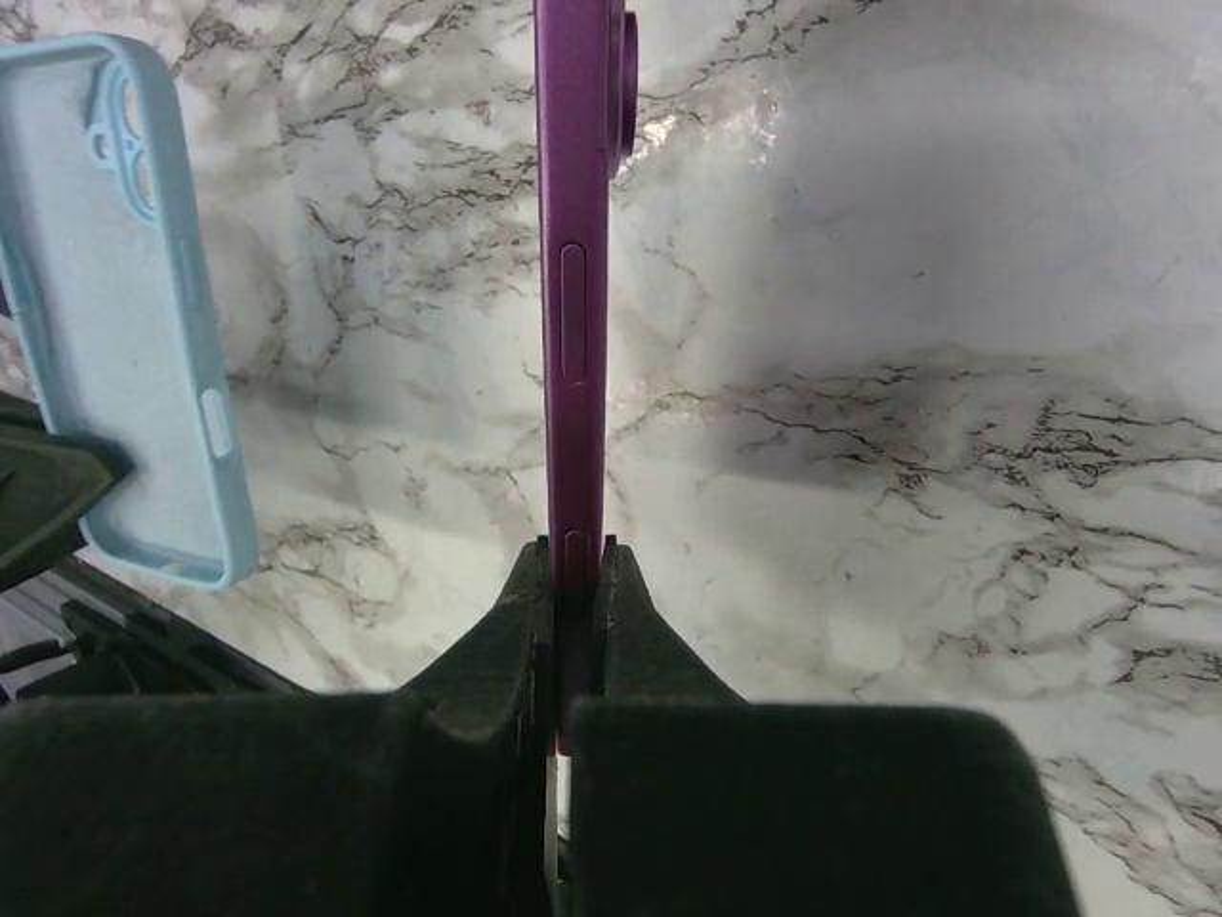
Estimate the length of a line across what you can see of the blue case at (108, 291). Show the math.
Real span ≈ 15.1 cm
Opposite edges: (63, 38), (160, 576)
Span in the image = √((160 − 63)² + (576 − 38)²) = 547 px
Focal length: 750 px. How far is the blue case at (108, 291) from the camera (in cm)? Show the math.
Distance = focal length × real span ÷ span in the image = 750 × 15.1 ÷ 547 = 20.7 cm
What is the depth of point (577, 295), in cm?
8.9
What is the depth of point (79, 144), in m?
0.198
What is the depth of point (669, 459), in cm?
22.0
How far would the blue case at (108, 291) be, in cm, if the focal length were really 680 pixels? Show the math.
Distance = focal length × real span ÷ span in the image = 680 × 15.1 ÷ 547 = 18.8 cm
